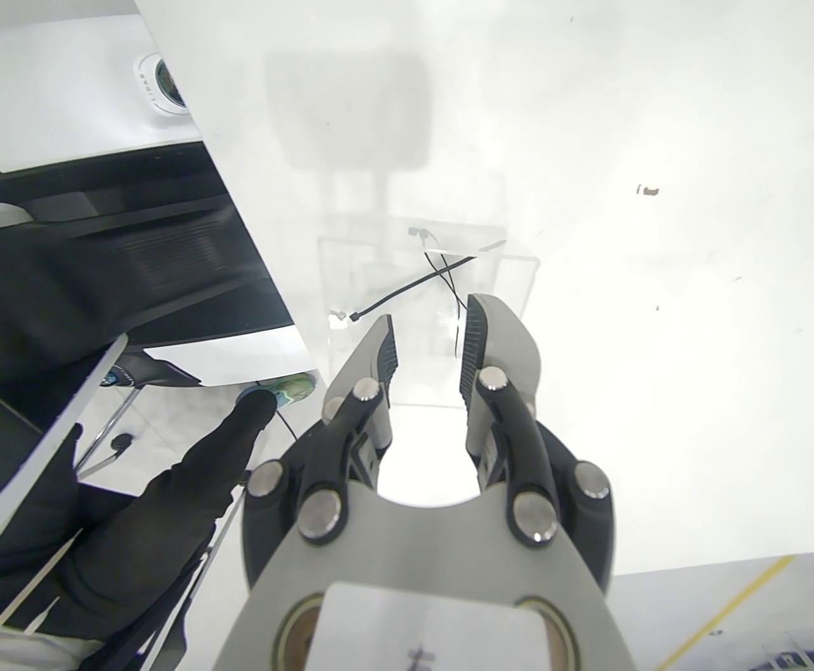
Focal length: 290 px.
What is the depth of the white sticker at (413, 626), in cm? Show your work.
True size ≈ 3.6 cm
Edge pixels: (317, 626), (545, 626)
Size in pixels = 545 - 317 = 228 px
Depth = focal length * true size / size in pixels = 290 * 3.6 / 228 = 4.6 cm
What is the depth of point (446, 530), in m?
0.056
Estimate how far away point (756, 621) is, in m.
2.548
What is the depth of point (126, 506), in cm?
66.8
